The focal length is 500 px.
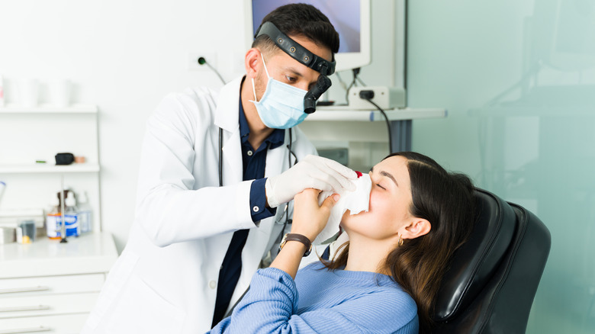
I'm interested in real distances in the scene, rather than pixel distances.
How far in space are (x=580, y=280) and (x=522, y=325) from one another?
0.53 metres

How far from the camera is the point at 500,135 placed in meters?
1.83

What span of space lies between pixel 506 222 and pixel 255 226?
54 centimetres

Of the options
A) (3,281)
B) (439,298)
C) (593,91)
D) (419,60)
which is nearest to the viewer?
(439,298)

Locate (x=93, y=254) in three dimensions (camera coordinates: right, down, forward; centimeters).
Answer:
(-86, 37, 210)

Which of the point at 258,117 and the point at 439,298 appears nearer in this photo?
the point at 439,298

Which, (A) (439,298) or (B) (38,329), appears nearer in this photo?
(A) (439,298)

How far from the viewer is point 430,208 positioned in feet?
3.75

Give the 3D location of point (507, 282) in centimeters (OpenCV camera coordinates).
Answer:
(41, 23, 98)

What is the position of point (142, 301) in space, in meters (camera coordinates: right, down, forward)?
(-0.42, 0.36, 1.34)

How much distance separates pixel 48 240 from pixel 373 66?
191cm

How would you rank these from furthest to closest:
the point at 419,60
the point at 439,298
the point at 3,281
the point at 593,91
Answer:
the point at 419,60 > the point at 3,281 > the point at 593,91 > the point at 439,298

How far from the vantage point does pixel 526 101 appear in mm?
1647

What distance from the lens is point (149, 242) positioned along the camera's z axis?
1393mm

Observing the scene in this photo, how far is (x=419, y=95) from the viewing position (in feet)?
8.85

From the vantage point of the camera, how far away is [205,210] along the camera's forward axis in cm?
112

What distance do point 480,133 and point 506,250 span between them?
1.09 m

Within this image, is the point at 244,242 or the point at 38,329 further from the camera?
the point at 38,329

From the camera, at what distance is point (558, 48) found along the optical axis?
1462mm

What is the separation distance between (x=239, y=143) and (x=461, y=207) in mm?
622

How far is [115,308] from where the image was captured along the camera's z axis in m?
1.36

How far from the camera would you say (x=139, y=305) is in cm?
134

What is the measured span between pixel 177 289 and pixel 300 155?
55cm
